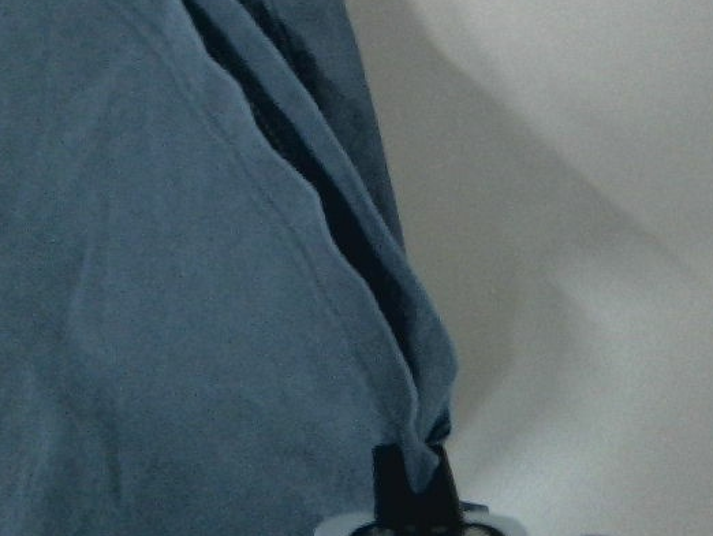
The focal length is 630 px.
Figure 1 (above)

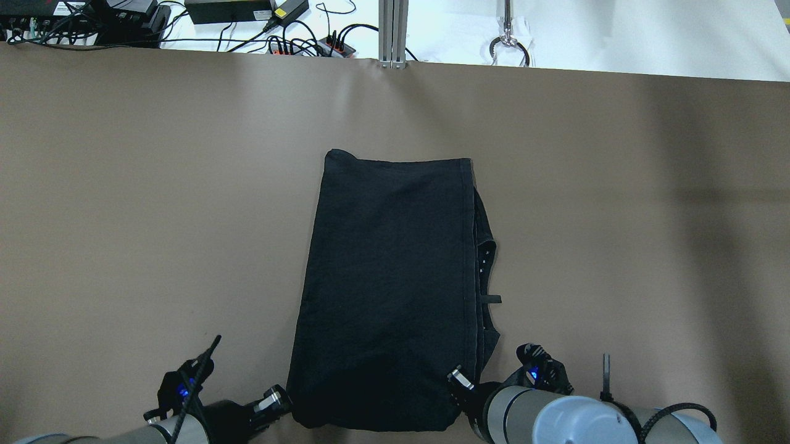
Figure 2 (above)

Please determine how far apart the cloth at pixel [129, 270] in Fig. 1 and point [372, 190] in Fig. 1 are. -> 0.083m
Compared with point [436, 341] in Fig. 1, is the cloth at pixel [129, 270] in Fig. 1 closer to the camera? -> no
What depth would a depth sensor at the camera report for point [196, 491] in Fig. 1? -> 0.198m
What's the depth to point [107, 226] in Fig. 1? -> 0.202m
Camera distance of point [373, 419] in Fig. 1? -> 0.168m
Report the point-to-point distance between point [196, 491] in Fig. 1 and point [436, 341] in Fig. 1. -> 0.094m
